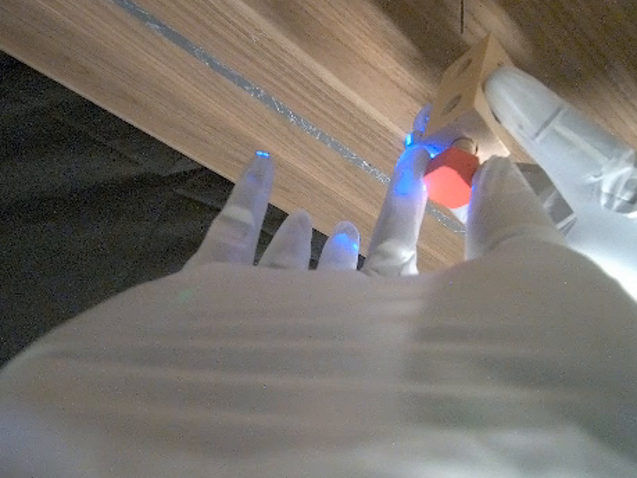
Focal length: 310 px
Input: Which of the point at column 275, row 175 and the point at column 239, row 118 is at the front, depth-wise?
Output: The point at column 239, row 118
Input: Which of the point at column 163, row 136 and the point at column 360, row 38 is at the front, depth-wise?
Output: The point at column 360, row 38
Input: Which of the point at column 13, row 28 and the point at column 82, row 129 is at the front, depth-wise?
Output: The point at column 13, row 28
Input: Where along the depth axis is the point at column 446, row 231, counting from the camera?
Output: 452 mm
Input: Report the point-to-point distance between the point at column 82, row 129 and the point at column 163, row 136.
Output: 119 mm
